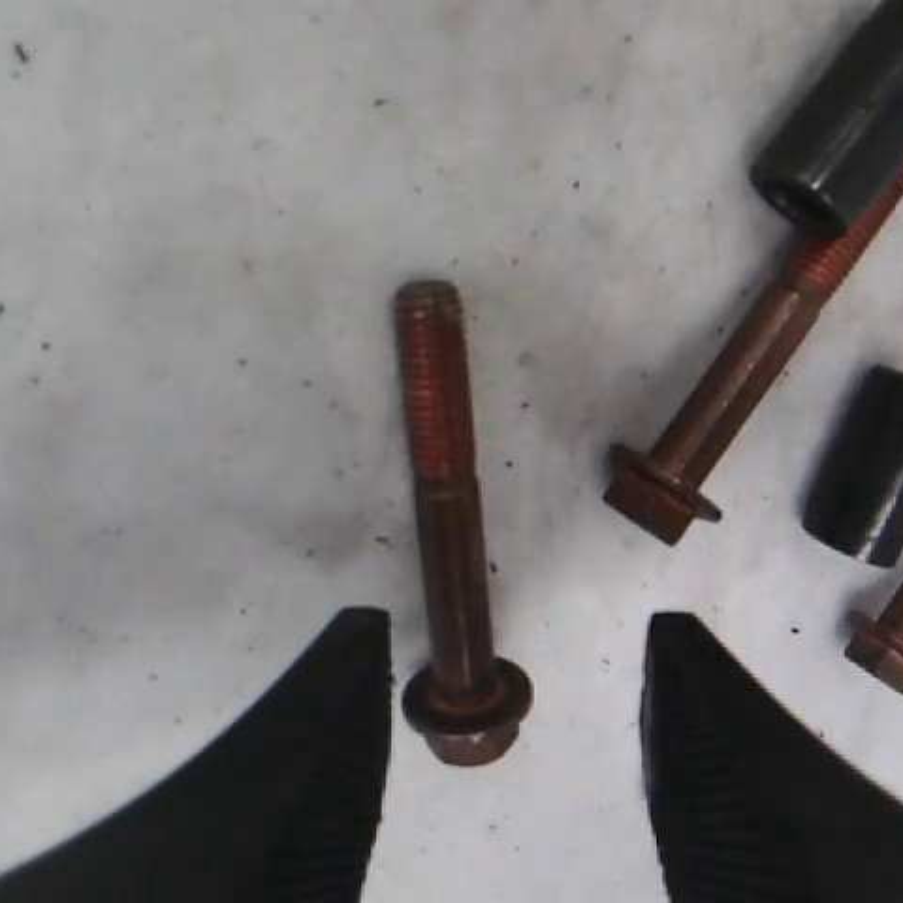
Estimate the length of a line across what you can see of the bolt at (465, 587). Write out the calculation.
Physical size ≈ 7.0 cm
Opposite edges: (458, 293), (470, 765)
Size in pixels = sqrt((470 - 458)^2 + (765 - 293)^2) = 472 px
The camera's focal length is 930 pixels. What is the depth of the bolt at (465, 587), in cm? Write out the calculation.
Depth = focal length * physical size / size in pixels = 930 * 7.0 / 472 = 13.8 cm
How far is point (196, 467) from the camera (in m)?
0.120
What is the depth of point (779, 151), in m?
0.135
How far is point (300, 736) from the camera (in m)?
0.084
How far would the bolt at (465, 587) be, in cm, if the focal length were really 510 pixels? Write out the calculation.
Depth = focal length * physical size / size in pixels = 510 * 7.0 / 472 = 7.6 cm
